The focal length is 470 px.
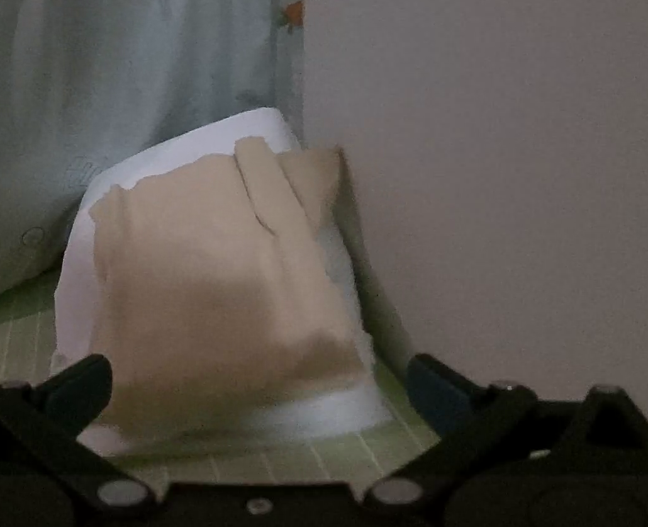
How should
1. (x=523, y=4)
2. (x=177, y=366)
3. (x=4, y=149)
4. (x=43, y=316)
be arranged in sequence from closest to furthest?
(x=523, y=4), (x=177, y=366), (x=4, y=149), (x=43, y=316)

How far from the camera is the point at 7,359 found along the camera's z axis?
1.314ft

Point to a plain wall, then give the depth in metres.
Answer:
(537,89), 0.197 metres

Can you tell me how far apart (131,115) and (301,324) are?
0.929 ft

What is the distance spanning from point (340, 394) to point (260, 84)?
311 mm

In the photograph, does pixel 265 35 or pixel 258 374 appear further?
pixel 265 35

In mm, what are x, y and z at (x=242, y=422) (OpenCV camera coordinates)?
(-53, 109, 305)

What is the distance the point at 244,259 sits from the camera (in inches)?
13.76

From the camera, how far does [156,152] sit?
1.457ft

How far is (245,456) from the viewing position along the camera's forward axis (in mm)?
322

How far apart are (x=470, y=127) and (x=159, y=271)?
247 mm

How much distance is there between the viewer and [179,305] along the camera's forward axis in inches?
12.81

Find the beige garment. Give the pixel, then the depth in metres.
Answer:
(216, 284), 0.337 metres

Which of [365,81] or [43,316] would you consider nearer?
[365,81]

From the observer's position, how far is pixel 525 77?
20.1cm

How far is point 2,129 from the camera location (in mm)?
358

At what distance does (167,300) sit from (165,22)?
0.856 feet

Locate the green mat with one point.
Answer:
[304, 461]

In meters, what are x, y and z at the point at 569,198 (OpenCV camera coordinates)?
(0.116, -0.029, 0.198)

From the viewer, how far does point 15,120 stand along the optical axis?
1.186 feet
